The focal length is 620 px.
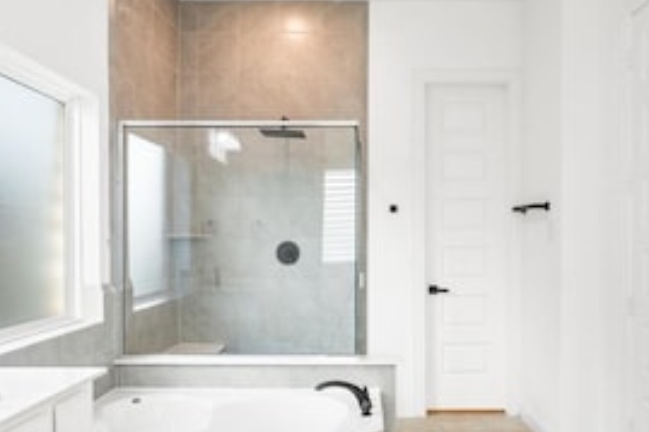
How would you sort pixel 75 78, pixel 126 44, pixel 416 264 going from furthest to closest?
pixel 416 264, pixel 126 44, pixel 75 78

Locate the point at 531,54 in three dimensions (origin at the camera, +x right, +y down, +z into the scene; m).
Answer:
(1.35, -1.04, 3.95)

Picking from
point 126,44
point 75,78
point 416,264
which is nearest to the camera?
point 75,78

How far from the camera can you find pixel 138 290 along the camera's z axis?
11.5ft

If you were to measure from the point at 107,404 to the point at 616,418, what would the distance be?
2.51 metres

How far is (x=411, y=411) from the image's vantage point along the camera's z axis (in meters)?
4.16

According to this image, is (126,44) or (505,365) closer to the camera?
(126,44)

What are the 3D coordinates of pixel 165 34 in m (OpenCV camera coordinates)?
(-1.00, -1.15, 4.10)

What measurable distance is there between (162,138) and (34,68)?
3.51 ft

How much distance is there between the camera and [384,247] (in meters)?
4.19

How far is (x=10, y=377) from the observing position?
1796 millimetres

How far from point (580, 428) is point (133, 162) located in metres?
2.84

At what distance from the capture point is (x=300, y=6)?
4295 mm

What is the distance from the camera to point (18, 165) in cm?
273

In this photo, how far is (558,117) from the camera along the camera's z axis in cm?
339

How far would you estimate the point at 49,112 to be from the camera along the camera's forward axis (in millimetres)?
2980

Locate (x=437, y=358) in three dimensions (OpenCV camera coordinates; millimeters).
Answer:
(810, 1002, 4288)

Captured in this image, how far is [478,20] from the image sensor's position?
13.8 ft

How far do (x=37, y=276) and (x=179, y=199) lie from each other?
1.04 metres

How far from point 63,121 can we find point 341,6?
2060 millimetres

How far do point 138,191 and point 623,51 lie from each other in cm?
265

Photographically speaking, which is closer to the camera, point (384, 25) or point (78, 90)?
point (78, 90)

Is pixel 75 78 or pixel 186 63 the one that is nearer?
pixel 75 78
